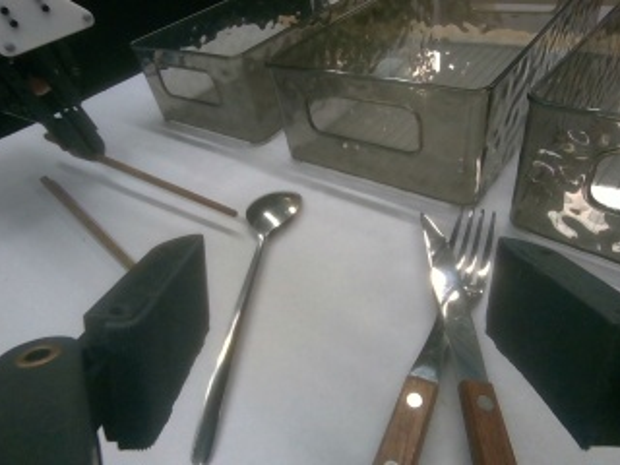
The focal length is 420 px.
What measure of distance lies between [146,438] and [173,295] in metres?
0.03

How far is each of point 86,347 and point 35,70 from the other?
31.2cm

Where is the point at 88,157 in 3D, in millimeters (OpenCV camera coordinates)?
(-187, -63, 353)

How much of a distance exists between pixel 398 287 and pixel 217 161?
20.0 cm

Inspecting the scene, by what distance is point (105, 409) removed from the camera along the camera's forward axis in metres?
0.07

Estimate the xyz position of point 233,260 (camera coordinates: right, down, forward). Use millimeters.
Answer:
(-47, 17, 260)

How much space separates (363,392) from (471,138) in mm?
140

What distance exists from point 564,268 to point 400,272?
149mm

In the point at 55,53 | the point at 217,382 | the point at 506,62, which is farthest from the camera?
the point at 506,62

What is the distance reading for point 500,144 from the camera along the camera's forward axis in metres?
0.25

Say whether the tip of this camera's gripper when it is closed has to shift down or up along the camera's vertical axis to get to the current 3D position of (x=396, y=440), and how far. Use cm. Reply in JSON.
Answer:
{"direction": "down", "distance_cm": 6.9}

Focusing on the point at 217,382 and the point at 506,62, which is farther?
the point at 506,62

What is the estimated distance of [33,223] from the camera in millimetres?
331

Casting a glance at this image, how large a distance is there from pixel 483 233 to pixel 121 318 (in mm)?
214

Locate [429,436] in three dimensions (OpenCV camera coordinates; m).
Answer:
(0.047, 0.080, 0.165)

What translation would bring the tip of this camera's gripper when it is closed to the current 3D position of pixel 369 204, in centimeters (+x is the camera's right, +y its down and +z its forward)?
(3.0, -2.5, 16.3)

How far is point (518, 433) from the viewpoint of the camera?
160 mm

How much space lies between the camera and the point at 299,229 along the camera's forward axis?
10.62 inches

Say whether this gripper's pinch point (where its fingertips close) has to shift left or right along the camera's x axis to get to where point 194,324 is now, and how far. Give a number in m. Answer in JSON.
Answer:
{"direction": "left", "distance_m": 0.034}

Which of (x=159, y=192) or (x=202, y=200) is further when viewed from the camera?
(x=159, y=192)

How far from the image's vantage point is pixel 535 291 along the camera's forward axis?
0.08 m

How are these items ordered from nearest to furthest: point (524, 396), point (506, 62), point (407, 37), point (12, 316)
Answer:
point (524, 396)
point (12, 316)
point (506, 62)
point (407, 37)

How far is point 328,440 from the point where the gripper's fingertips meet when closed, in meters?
0.10

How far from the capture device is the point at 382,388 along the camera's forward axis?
18.2 cm

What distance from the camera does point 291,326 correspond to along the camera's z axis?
0.22 metres

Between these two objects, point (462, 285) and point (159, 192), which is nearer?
point (462, 285)

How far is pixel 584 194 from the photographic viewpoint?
19.5cm
